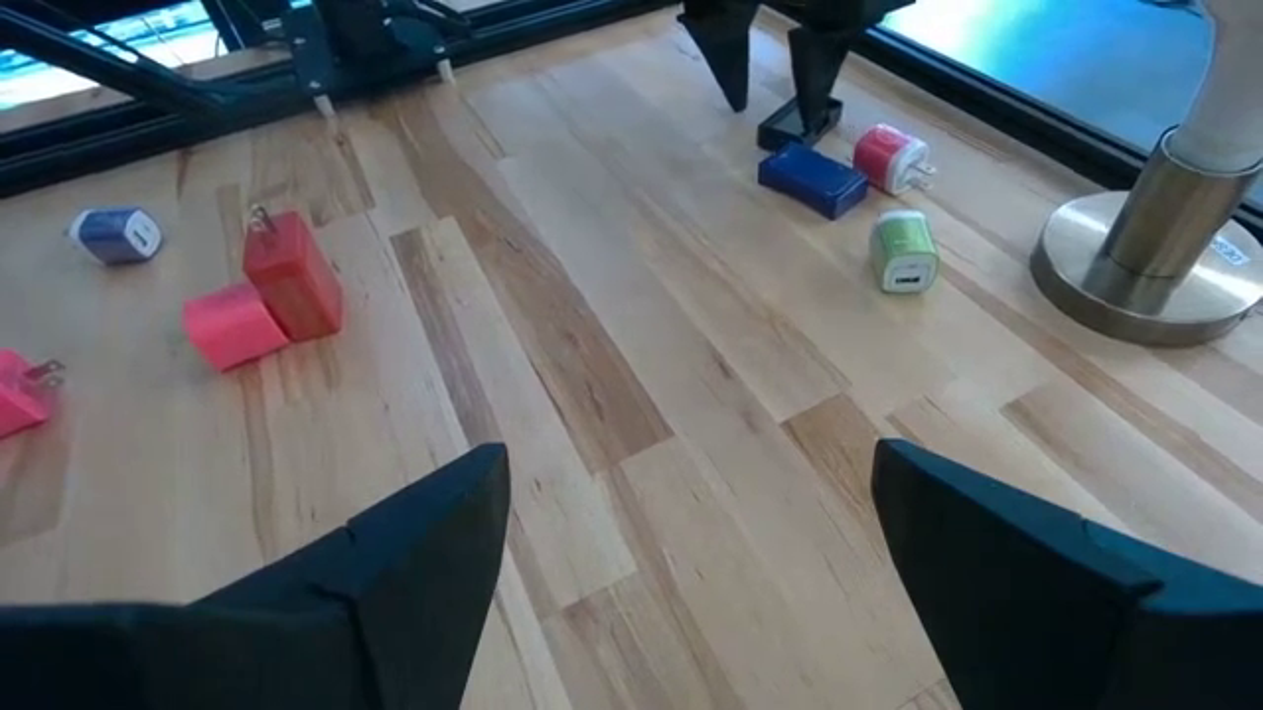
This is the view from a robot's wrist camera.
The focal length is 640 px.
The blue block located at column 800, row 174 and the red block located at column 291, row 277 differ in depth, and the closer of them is the red block.
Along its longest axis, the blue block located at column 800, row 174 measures 63 millimetres.
